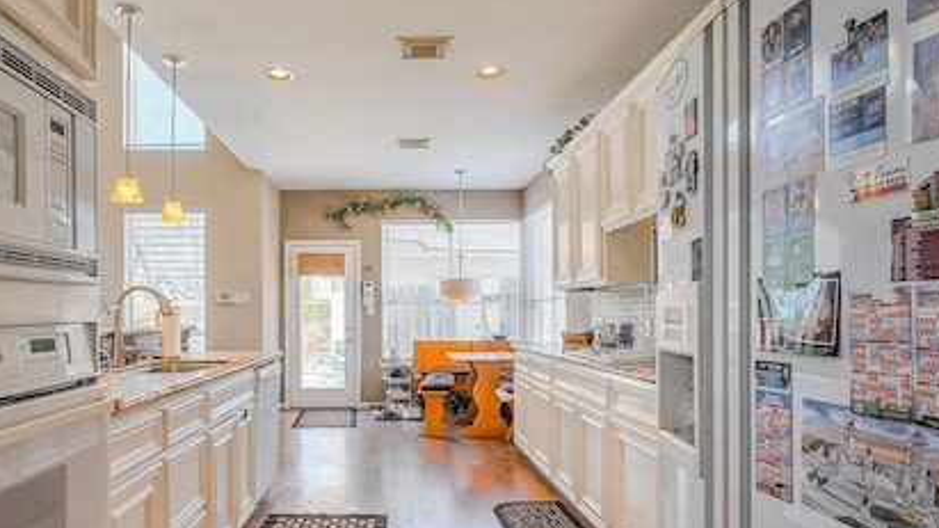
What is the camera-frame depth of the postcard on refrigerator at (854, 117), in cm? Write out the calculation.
Edge pixels: (886, 83), (830, 160)
Actual span parallel to the image plane ≈ 14.4 cm
Span in pixels = √((886 - 830)² + (160 - 83)²) = 95 px
Focal length ≈ 630 px
Distance = focal length × actual span / span in pixels = 630 × 14.4 / 95 = 95.5 cm
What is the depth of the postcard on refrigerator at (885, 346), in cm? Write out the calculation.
Edge pixels: (895, 290), (895, 419)
Actual span parallel to the image plane ≈ 18.8 cm
Span in pixels = 419 - 290 = 129 px
Distance = focal length × actual span / span in pixels = 630 × 18.8 / 129 = 91.8 cm
